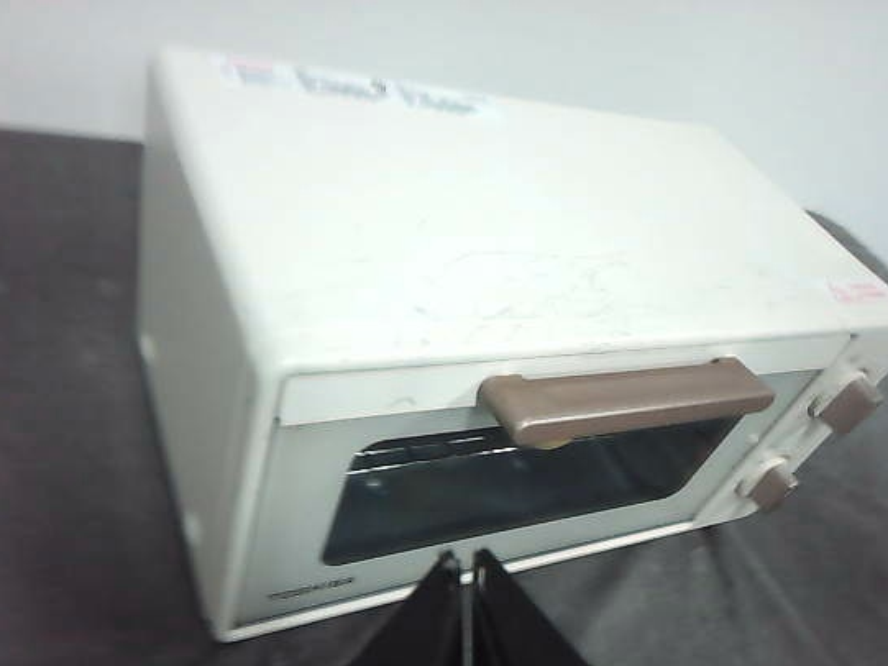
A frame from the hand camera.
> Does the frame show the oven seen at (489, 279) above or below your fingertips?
Above.
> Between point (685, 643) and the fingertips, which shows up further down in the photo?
Point (685, 643).
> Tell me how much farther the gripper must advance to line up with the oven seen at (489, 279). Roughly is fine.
18 centimetres.
